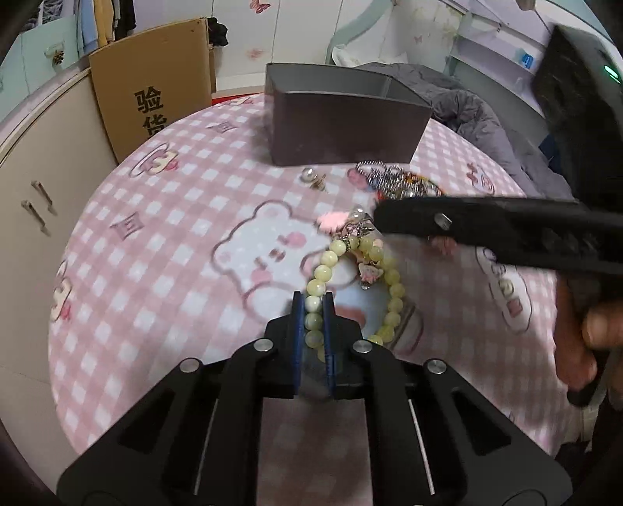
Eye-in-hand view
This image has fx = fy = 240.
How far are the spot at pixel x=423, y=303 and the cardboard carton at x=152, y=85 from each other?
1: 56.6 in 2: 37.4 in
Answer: 2
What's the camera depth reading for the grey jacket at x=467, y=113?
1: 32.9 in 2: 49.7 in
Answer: 1
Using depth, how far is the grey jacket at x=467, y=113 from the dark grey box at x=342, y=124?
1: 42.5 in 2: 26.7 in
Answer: 1
